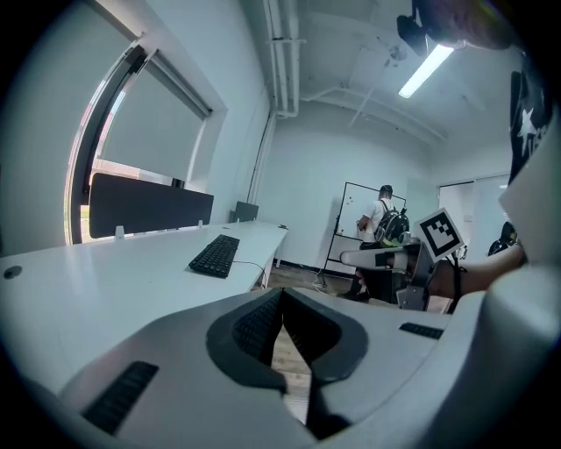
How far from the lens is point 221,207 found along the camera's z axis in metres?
1.25

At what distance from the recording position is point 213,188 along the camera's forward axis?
1.04 meters

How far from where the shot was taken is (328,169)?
7.269 feet

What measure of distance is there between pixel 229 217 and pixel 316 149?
1.95m

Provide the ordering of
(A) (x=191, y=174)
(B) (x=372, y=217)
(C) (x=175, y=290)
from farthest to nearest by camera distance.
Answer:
(B) (x=372, y=217)
(A) (x=191, y=174)
(C) (x=175, y=290)

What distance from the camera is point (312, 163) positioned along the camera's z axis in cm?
222.3

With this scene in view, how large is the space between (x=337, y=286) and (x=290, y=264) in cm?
91.5

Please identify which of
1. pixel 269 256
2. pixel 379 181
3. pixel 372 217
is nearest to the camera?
pixel 269 256

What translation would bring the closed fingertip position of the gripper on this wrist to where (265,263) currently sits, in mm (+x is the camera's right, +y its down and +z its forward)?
(-78, 120, 467)

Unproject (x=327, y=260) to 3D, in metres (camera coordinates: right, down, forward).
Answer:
(0.774, 0.584, 2.096)

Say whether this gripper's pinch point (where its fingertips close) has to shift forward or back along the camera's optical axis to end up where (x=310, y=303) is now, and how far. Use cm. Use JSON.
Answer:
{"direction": "back", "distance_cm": 3.2}

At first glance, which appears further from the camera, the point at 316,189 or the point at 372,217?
the point at 316,189

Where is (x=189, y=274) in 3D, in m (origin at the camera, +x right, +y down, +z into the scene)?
(-0.267, 0.147, 0.330)

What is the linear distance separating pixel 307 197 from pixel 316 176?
41.6cm

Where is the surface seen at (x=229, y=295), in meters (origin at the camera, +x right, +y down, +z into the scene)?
(-0.133, 0.183, 0.303)

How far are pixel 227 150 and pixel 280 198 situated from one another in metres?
1.33

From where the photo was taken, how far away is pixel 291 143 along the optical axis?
7.245 feet

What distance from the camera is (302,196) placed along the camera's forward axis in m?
2.29

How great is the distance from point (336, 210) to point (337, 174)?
0.68 metres

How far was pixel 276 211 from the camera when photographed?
2327 millimetres

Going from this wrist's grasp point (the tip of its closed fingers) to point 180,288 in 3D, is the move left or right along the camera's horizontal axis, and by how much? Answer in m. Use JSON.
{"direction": "left", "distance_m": 0.256}

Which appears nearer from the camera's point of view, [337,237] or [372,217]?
[372,217]

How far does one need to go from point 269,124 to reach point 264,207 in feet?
4.72

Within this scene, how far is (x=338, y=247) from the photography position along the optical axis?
2.17 metres

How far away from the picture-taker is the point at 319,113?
83.28 inches

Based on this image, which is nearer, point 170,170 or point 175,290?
point 175,290

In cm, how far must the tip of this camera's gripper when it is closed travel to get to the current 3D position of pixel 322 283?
215.5
